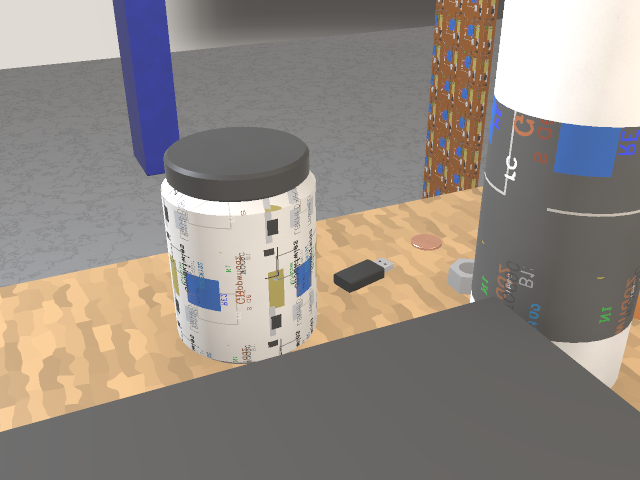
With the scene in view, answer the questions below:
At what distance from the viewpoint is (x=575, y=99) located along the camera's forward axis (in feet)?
0.977

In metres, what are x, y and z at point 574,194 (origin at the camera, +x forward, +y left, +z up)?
(0.316, -0.117, 0.021)

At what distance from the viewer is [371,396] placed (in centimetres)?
29.4

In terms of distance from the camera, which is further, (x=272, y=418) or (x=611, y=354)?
(x=611, y=354)

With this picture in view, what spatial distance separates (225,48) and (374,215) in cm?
447.6

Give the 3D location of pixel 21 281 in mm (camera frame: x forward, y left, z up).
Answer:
(2034, 884, -123)

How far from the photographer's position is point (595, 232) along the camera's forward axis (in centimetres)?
32.2

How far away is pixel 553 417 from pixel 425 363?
60 millimetres

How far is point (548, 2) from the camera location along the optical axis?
29.0 centimetres

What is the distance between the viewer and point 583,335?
35.0 cm

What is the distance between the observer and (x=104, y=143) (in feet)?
10.133

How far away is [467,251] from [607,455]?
0.881 ft

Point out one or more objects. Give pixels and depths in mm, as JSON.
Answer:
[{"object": "plug", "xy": [362, 274], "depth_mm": 475}, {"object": "jar", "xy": [241, 242], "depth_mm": 358}]

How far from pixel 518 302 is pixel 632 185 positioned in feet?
0.265

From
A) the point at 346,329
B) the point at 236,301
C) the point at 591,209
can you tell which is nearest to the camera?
the point at 591,209

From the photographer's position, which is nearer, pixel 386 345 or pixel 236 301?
pixel 386 345

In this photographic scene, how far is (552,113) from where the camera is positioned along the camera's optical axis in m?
0.305

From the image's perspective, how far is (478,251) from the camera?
377 mm
